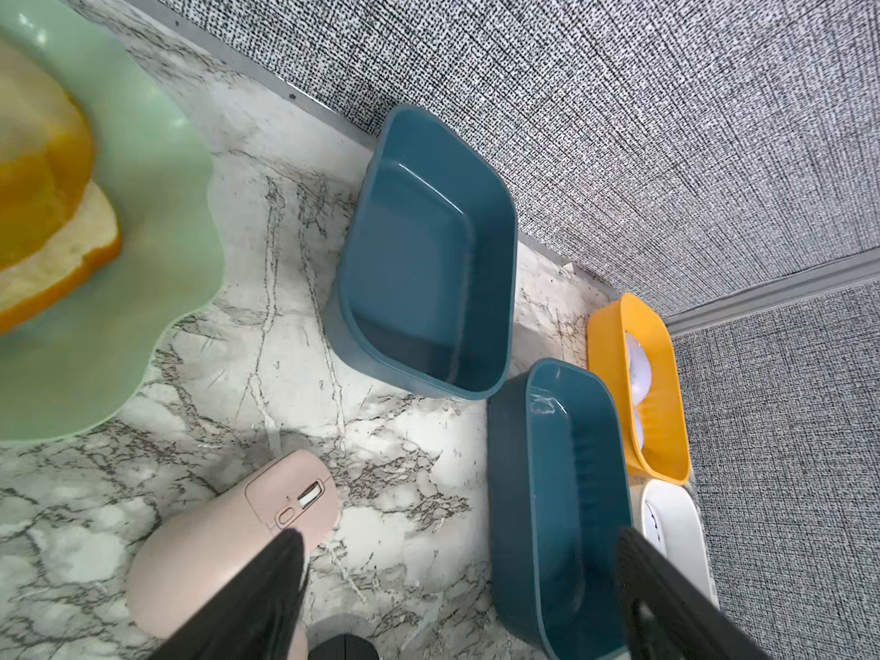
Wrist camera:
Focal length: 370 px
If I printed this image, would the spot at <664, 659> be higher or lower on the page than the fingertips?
lower
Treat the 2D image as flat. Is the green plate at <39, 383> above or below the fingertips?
above
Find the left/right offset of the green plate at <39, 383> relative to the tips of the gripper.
19.0 cm left
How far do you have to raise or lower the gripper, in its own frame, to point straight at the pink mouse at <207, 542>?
8.6 cm down
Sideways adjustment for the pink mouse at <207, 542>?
12.5 cm left
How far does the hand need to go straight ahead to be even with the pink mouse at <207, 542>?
6.2 cm
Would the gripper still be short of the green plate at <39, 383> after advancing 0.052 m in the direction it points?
yes
